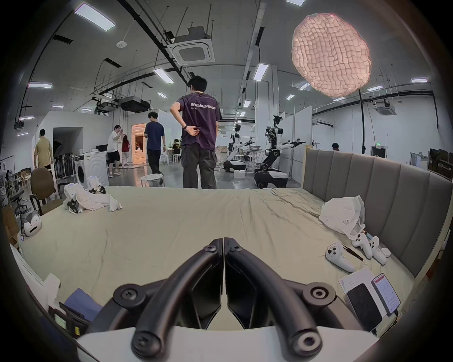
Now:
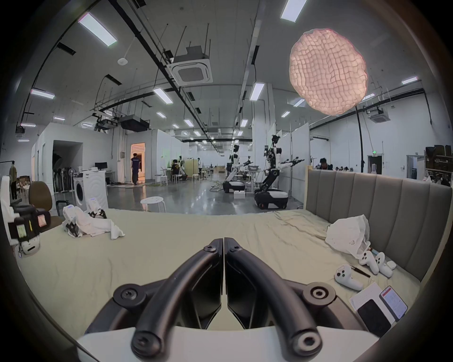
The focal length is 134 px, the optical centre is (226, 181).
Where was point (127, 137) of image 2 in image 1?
[127, 119]
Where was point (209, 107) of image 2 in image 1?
[211, 87]
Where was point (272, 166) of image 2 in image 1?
[273, 146]
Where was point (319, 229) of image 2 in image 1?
[314, 206]
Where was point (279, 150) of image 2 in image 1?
[280, 130]
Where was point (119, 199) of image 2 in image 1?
[120, 179]
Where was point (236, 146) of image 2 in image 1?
[238, 126]
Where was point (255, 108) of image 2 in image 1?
[259, 89]
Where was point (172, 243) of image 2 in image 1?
[167, 213]
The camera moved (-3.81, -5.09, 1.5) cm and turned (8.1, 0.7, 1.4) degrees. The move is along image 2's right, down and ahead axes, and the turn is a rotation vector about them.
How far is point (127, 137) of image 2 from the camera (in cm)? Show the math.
Match in image 1: (127, 119)
Lens distortion: too large to triangulate
Estimated depth ≈ 625.7 cm
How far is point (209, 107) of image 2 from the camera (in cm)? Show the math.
Match in image 1: (211, 87)
Lens distortion: too large to triangulate
Estimated depth ≈ 677.7 cm
